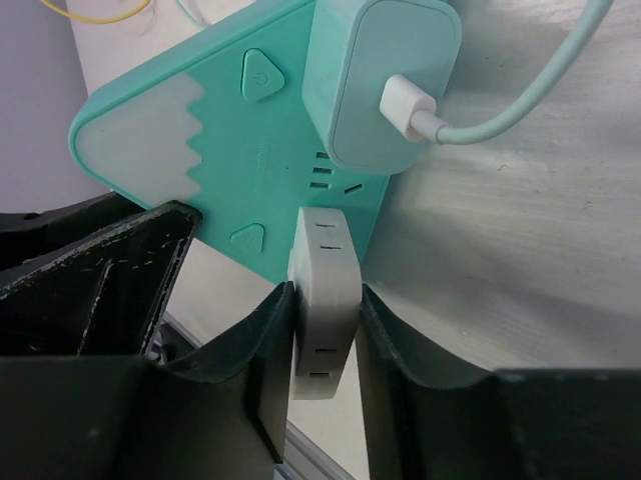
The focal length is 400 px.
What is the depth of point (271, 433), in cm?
8.7
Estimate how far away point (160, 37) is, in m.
0.322
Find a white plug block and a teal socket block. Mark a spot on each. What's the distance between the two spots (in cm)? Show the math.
White plug block: at (324, 262), depth ≈ 12.5 cm
Teal socket block: at (366, 40), depth ≈ 9.5 cm
Difference across the image ≈ 5.6 cm
Depth difference = 12.5 − 9.5 = 3.0 cm
Total distance = √(difference across the image² + depth difference²) = √(5.6² + 3.0²) = 6.4 cm
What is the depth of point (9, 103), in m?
0.502
